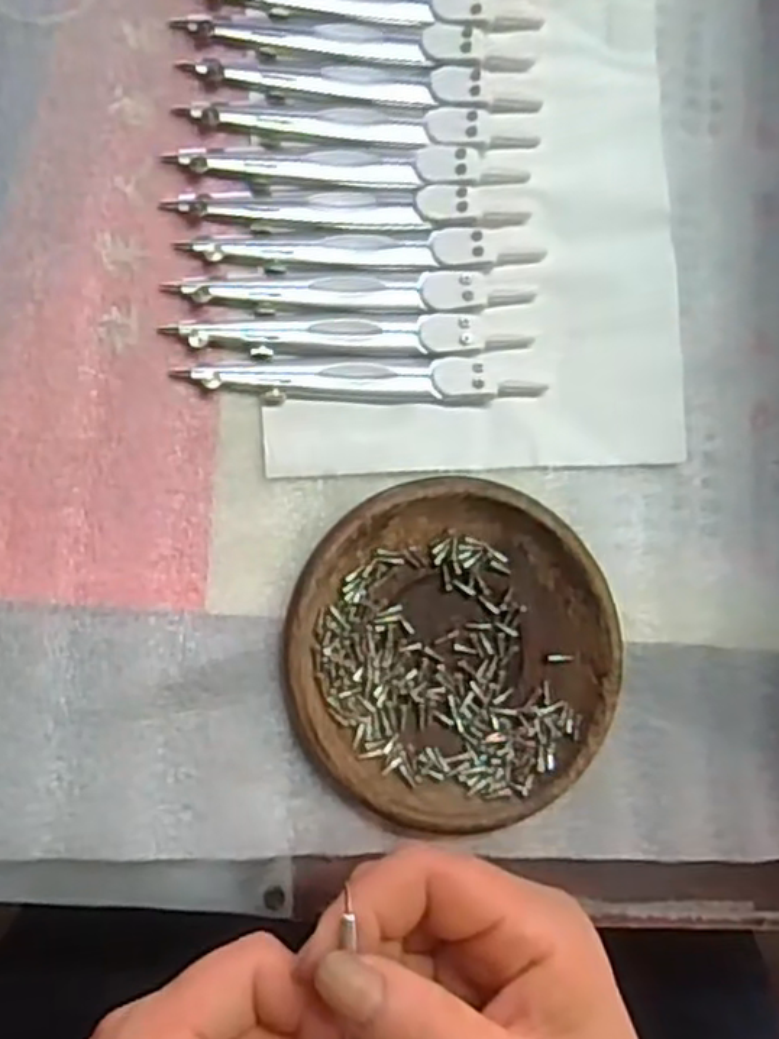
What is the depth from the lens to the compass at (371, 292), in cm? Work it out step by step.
Edges: (167, 292), (536, 292)
True span parallel to the image plane ≈ 13.1 cm
Span in pixels = 536 − 167 = 369 px
Focal length ≈ 920 px
Depth = focal length × true span / span in pixels = 920 × 13.1 / 369 = 32.7 cm
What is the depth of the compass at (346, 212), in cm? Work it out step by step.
Edges: (178, 215), (522, 207)
True span parallel to the image plane ≈ 12.3 cm
Span in pixels = √((522 − 178)² + (215 − 207)²) = 344 px
Depth = focal length × true span / span in pixels = 920 × 12.3 / 344 = 32.9 cm
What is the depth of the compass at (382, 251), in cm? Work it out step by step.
Edges: (198, 258), (535, 244)
True span parallel to the image plane ≈ 12.0 cm
Span in pixels = √((535 − 198)² + (258 − 244)²) = 337 px
Depth = focal length × true span / span in pixels = 920 × 12.0 / 337 = 32.8 cm
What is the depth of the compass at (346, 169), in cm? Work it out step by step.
Edges: (179, 169), (519, 169)
True span parallel to the image plane ≈ 12.2 cm
Span in pixels = 519 − 179 = 340 px
Depth = focal length × true span / span in pixels = 920 × 12.2 / 340 = 33.0 cm
